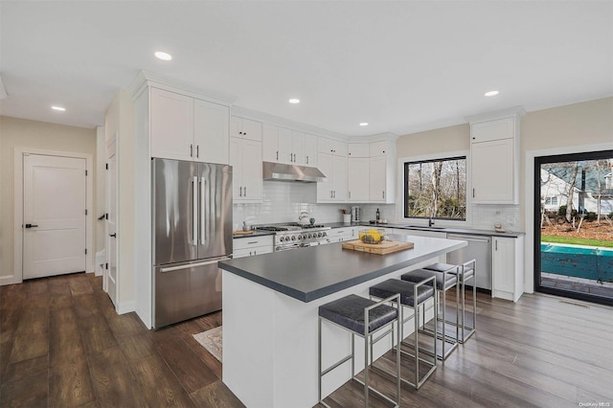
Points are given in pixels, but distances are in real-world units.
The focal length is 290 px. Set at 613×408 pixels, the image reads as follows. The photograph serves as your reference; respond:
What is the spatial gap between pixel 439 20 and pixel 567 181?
11.4ft

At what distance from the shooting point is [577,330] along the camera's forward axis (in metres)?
3.00

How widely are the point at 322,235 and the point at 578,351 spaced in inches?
127

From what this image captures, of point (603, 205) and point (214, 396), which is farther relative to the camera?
point (603, 205)

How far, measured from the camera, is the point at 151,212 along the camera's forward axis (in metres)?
3.04

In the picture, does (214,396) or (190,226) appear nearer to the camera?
(214,396)

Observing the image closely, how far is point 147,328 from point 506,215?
5060mm

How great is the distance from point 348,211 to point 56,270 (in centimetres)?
548

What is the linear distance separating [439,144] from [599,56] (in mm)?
2566

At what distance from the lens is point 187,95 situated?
3270mm

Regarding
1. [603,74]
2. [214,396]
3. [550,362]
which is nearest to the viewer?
[214,396]

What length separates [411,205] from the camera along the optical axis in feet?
18.7

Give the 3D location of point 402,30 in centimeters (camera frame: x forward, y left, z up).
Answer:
(223, -74, 134)

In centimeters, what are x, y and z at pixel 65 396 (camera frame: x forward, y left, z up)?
(202, 168, -135)

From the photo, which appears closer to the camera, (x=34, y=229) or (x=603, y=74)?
(x=603, y=74)

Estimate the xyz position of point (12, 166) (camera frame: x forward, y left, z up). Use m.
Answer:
(4.62, 4.69, 0.60)

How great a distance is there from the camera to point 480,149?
4.38 metres

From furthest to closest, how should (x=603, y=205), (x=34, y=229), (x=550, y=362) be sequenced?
(x=34, y=229) → (x=603, y=205) → (x=550, y=362)

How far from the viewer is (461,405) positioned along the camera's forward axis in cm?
193

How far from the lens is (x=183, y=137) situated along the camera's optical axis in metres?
3.25

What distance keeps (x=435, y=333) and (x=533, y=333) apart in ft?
4.80

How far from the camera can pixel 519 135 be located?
4.24 meters

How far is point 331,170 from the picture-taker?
218 inches
